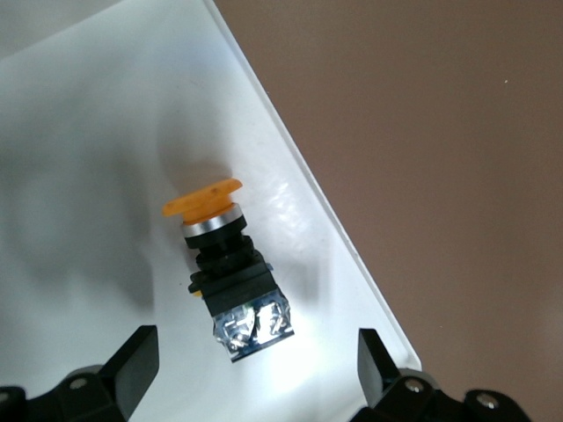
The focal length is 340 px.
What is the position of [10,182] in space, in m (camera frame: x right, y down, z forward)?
(-0.135, -0.015, 0.167)

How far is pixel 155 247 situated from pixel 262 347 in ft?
0.25

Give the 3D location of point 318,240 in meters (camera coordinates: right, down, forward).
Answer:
(0.021, 0.016, 0.200)

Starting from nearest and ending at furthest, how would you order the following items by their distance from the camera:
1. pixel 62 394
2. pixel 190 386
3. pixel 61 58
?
pixel 62 394
pixel 61 58
pixel 190 386

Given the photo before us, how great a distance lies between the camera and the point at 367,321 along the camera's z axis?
0.692 feet

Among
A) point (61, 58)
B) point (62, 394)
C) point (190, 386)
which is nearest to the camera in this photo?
point (62, 394)

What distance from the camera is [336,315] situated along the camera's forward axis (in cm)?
20.5

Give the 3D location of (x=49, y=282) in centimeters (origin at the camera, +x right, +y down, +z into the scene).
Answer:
(-12.1, 3.6, 17.4)

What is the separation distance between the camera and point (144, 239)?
0.589 ft

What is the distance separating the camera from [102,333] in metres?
0.18

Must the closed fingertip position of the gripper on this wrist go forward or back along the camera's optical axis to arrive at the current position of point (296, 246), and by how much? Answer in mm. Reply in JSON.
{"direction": "forward", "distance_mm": 32}

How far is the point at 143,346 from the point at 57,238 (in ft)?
0.27

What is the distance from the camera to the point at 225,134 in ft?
0.60

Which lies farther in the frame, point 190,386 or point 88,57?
point 190,386

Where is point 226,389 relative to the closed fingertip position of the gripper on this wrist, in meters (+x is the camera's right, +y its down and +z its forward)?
(-0.022, 0.042, 0.030)

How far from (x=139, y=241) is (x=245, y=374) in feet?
0.32

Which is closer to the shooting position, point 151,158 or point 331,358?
point 151,158

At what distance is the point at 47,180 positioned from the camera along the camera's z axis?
0.17 m

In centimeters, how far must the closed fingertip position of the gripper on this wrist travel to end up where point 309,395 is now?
7.0

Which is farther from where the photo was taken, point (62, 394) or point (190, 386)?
point (190, 386)

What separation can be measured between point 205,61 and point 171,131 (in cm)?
4.1

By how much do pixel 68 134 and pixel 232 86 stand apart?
0.09 m

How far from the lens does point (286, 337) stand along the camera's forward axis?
0.17 metres

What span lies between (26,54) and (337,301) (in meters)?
0.21

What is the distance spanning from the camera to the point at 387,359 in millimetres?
121

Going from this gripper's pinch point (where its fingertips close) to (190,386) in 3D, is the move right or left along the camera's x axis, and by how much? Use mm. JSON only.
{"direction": "left", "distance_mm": 42}

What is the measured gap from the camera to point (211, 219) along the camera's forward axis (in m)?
0.16
